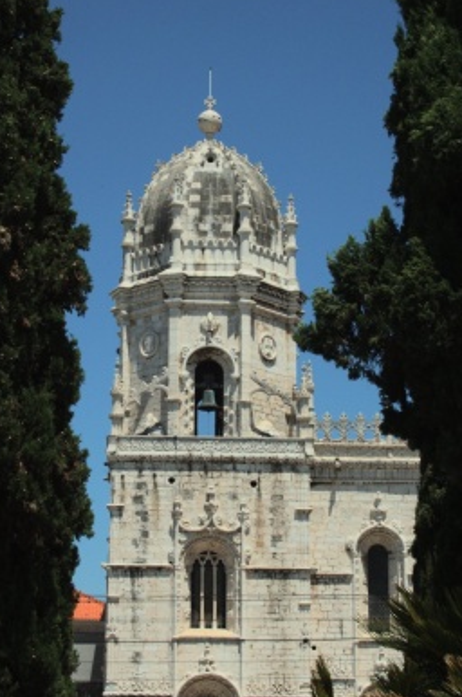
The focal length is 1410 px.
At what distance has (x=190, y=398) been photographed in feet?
138

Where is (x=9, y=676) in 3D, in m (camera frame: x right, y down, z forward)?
(-2.16, 3.20, 13.74)

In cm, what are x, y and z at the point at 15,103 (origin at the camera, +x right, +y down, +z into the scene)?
(-233, -264, 1526)

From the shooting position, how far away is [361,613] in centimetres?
4149

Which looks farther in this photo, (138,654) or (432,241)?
(138,654)

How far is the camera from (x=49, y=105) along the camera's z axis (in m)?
16.0

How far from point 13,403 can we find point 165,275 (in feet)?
94.4

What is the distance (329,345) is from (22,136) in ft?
13.4

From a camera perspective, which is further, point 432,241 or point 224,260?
point 224,260

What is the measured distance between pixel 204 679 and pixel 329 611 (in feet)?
14.0

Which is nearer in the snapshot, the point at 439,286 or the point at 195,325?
the point at 439,286

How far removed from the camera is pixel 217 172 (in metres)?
45.1

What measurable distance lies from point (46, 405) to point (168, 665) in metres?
26.2

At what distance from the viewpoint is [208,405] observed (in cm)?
4271

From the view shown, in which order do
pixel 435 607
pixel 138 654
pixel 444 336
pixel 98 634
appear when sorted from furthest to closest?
pixel 98 634
pixel 138 654
pixel 444 336
pixel 435 607

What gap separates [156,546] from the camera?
40.5m

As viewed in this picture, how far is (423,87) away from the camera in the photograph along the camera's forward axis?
568 inches

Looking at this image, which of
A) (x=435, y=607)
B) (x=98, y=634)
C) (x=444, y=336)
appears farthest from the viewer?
(x=98, y=634)

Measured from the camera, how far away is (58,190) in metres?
16.0

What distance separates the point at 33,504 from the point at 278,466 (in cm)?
2748

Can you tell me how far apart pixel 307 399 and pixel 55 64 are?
26884 millimetres

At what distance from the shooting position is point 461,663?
9.21m

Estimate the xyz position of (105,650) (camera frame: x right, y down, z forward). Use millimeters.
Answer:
(-3691, 8896, 41497)
